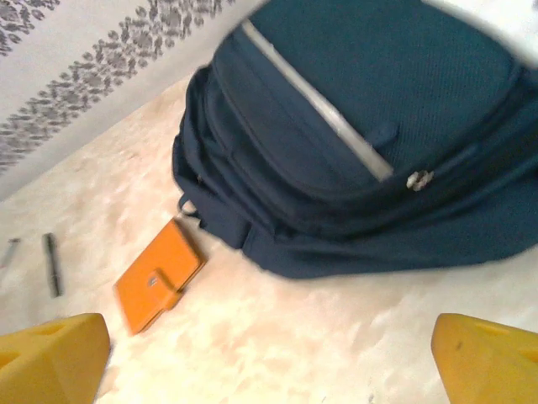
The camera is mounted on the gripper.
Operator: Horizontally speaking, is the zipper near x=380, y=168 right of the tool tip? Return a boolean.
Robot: True
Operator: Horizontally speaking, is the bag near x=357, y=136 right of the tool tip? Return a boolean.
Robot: True
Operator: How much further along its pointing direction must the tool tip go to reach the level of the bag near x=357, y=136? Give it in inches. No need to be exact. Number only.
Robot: 6
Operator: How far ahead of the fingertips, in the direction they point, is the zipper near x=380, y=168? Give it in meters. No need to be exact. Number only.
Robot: 0.12
